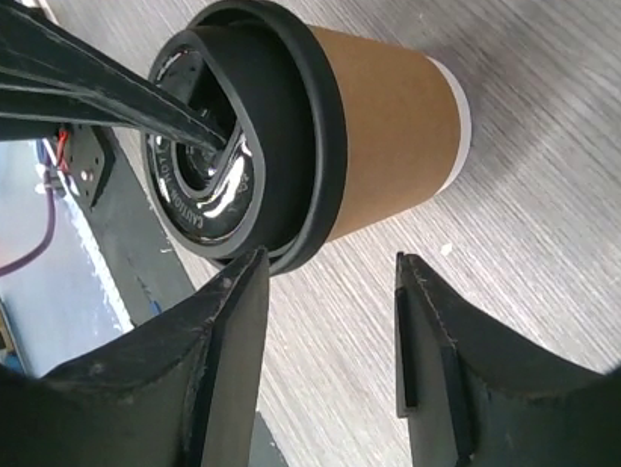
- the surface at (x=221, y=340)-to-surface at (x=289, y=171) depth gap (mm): 69
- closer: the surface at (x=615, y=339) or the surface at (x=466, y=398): surface at (x=466, y=398)
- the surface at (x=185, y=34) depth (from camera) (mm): 173
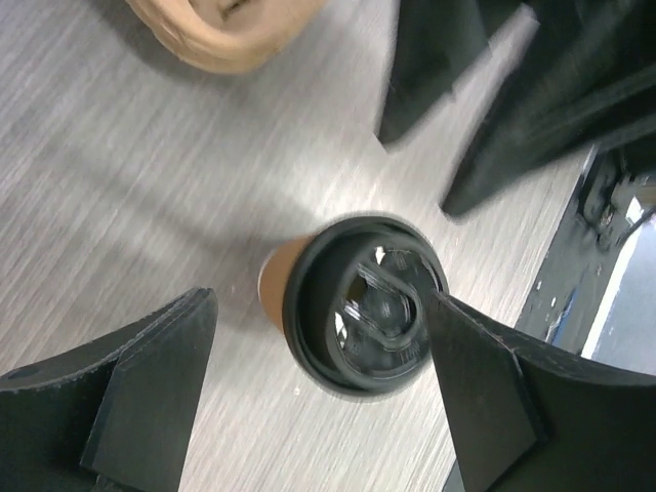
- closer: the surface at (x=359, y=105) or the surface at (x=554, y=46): surface at (x=554, y=46)
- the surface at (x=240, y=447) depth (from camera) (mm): 261
